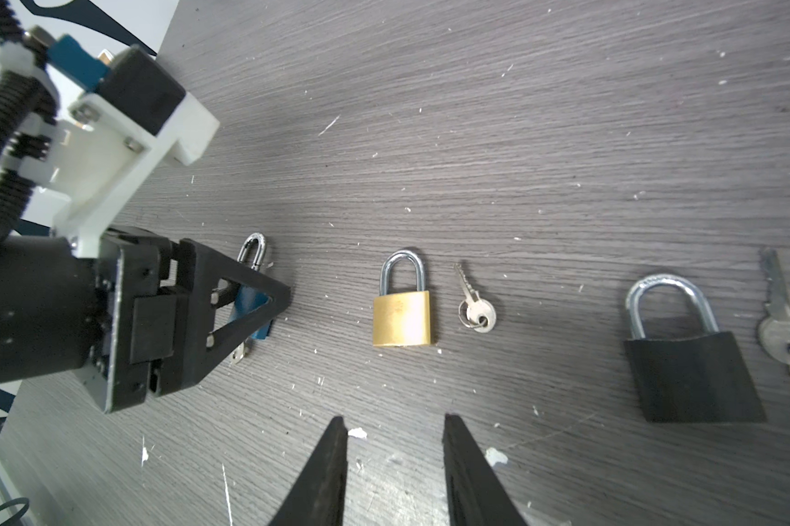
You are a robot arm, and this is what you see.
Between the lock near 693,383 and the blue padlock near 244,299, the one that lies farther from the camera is the blue padlock.
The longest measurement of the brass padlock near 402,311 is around five centimetres.
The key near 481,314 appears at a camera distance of fifteen centimetres.
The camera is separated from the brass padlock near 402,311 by seventeen centimetres.
